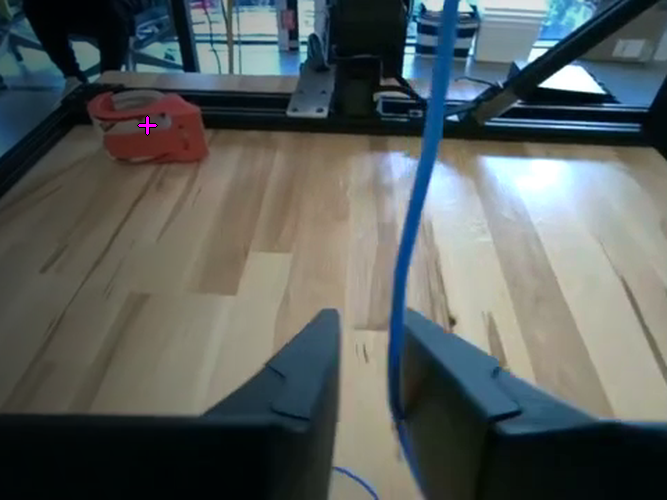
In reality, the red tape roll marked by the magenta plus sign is 4.7 inches wide.
